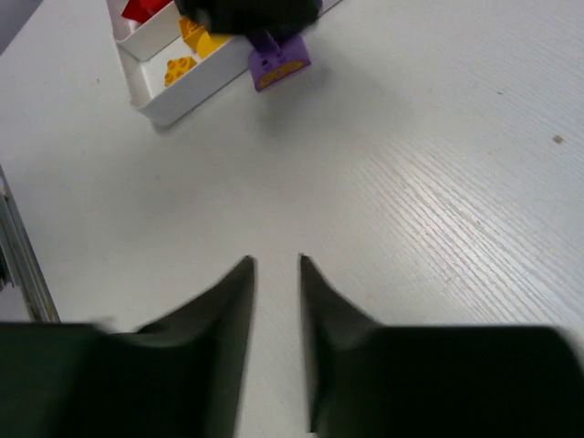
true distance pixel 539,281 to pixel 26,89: 0.712 meters
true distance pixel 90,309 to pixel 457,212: 0.395 meters
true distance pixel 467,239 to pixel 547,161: 0.079 meters
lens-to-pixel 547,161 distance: 0.257 meters
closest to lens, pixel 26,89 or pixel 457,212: Pixel 457,212
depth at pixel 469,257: 0.265 meters
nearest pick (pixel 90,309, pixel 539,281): Pixel 539,281
